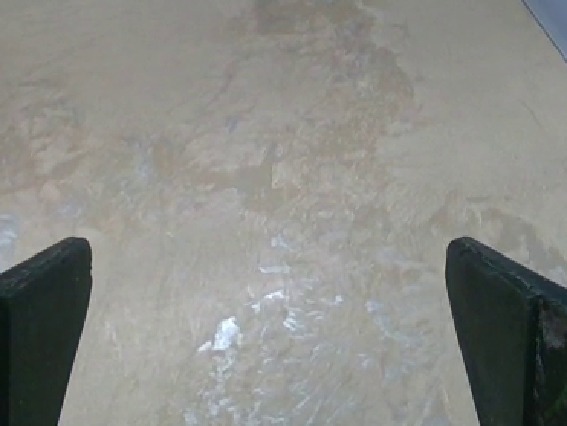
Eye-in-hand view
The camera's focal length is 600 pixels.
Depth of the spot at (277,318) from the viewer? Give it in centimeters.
27.7 centimeters
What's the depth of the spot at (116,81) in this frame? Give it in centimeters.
33.9 centimeters
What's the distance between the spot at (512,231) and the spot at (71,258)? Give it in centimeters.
24.2 centimeters
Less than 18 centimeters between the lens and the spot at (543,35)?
No
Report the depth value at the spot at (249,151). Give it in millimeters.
322 millimeters
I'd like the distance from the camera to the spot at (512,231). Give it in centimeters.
31.2 centimeters
